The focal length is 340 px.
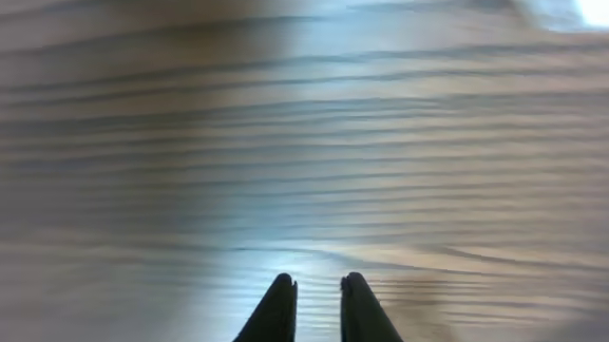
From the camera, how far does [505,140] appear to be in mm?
160

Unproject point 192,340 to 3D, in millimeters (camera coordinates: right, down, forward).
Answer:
(-60, 91, 186)

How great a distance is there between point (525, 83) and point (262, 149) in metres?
0.12

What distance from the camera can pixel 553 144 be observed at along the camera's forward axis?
0.16m

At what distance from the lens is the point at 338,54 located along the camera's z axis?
13.7 cm

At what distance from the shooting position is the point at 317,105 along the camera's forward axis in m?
0.14

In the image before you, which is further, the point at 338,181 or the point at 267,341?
the point at 338,181

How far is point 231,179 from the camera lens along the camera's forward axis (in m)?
0.15

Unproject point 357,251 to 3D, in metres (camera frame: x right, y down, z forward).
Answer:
(0.027, 0.041, 0.175)

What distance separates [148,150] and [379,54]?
4.05 inches

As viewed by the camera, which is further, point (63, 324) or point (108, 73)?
point (63, 324)

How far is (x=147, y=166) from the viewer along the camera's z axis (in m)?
0.15

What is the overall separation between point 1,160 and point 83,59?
0.180ft

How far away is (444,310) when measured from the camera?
0.654 ft

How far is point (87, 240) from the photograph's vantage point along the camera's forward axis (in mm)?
156

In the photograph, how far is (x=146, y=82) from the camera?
0.13 m

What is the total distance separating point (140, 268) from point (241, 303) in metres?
0.05

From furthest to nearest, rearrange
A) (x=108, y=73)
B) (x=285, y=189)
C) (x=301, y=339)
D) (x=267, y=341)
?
(x=301, y=339), (x=285, y=189), (x=108, y=73), (x=267, y=341)

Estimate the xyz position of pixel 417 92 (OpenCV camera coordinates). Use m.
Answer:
(0.049, -0.034, 0.146)

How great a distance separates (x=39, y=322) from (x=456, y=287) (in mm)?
218

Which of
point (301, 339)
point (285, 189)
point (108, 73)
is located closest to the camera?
point (108, 73)

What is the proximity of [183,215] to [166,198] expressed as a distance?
0.01 m

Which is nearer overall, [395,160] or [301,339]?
[395,160]
